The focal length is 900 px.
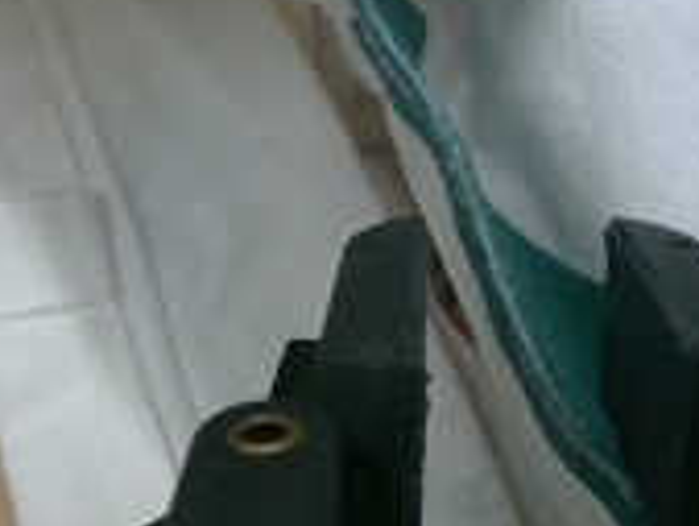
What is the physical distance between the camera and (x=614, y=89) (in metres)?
0.13

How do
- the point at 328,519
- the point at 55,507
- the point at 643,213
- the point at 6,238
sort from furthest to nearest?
the point at 6,238 > the point at 55,507 > the point at 643,213 > the point at 328,519

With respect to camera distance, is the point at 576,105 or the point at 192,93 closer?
the point at 576,105

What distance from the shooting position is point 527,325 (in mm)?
100

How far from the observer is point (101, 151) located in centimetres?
20.0

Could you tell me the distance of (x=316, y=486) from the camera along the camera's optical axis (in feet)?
0.21

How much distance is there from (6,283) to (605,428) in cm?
13.4

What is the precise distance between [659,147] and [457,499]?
0.275 ft

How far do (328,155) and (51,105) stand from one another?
0.202ft

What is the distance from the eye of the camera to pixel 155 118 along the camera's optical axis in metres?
0.20

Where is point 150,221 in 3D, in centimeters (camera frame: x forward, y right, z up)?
(19.2, -4.1, 0.9)

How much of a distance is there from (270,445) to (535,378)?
37 millimetres

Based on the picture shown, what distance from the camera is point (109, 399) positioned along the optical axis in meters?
0.18

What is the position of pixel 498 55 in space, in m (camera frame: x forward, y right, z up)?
(0.140, 0.024, 0.033)

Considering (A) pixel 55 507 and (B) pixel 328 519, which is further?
(A) pixel 55 507

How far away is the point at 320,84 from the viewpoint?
0.21m

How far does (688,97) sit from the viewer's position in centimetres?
13.1

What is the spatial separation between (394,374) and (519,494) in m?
0.12

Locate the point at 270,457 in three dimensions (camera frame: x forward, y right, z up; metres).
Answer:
(0.068, -0.006, -0.014)

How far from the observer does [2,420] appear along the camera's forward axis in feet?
0.58

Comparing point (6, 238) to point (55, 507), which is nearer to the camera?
point (55, 507)

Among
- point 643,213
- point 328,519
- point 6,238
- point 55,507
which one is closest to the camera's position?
point 328,519

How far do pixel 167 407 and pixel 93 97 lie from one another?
74 mm
